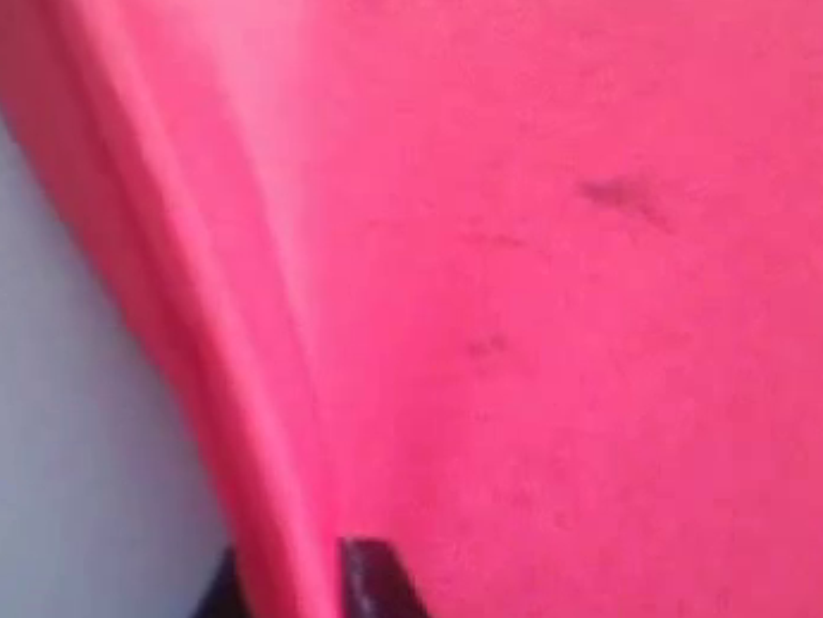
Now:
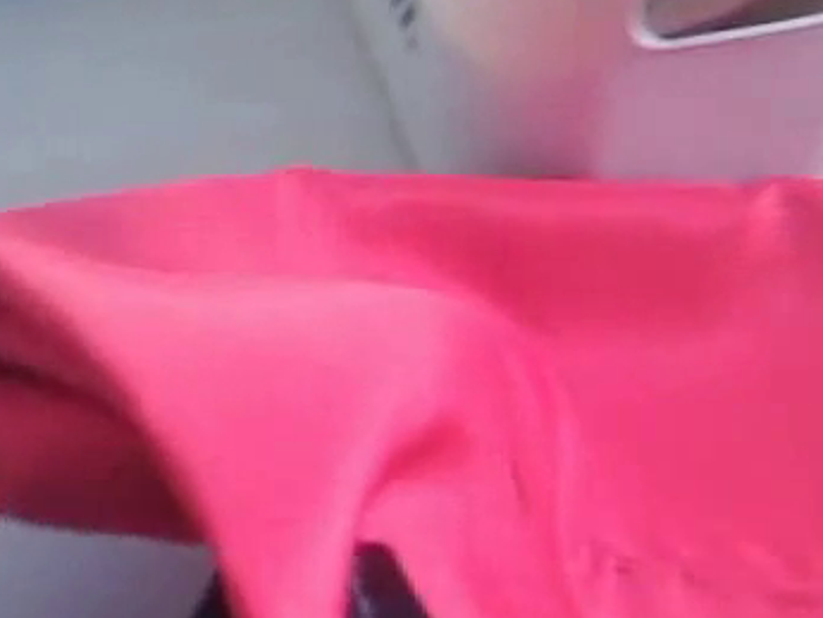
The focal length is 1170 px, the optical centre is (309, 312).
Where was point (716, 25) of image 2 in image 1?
out of view
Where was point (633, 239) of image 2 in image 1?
out of view
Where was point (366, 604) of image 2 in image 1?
on the gripper
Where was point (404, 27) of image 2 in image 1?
out of view
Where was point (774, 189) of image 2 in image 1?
out of view
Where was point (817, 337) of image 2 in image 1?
out of view
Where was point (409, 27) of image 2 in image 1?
out of view
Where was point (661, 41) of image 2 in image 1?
out of view
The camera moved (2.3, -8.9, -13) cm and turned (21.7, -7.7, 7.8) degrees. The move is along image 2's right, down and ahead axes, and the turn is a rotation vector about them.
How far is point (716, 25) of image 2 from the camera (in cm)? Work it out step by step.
Match in image 1: out of view, so can't triangulate
Depth ≈ 34.6 cm
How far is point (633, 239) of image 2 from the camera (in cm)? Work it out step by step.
Match in image 1: out of view, so can't triangulate
Depth ≈ 34.3 cm
